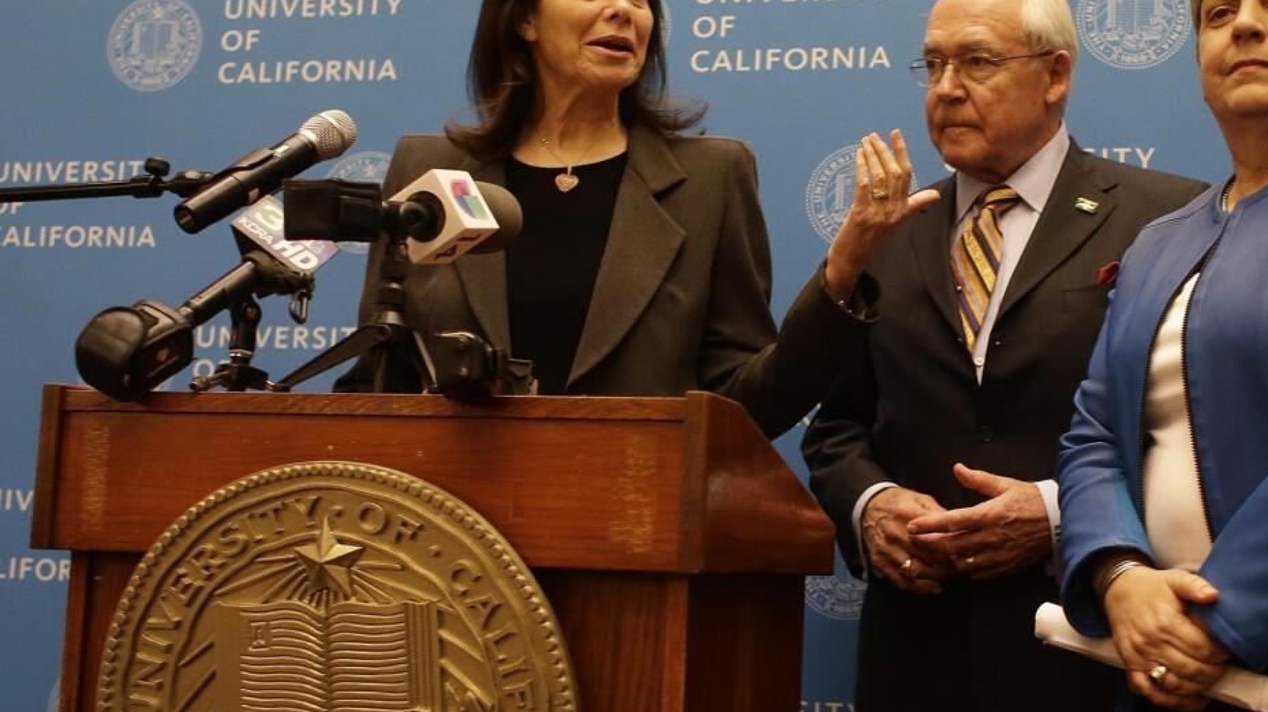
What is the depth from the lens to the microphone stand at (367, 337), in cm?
159.4
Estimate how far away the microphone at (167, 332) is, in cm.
157.7
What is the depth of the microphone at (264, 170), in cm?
166.9
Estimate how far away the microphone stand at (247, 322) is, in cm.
167.8
